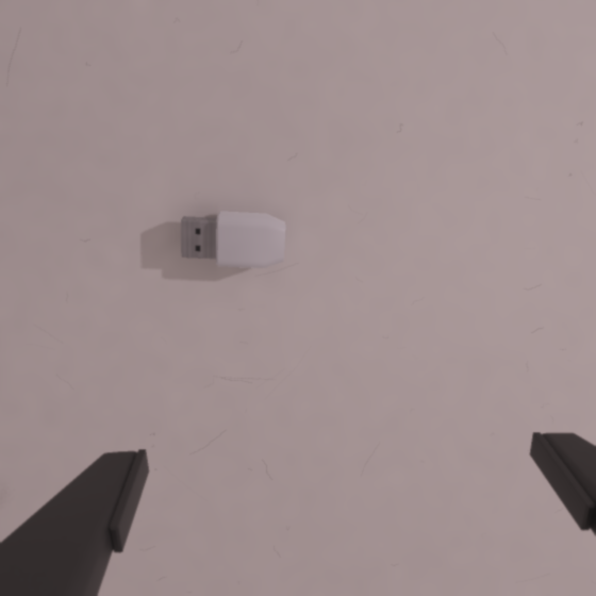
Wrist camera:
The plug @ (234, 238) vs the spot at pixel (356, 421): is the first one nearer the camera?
yes
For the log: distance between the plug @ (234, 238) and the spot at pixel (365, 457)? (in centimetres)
about 10.2 centimetres
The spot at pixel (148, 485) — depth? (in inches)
about 8.4 inches
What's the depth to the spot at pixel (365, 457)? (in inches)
about 8.4 inches
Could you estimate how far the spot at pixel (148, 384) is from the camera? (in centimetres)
about 19.7 centimetres
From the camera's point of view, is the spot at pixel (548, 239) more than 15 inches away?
no
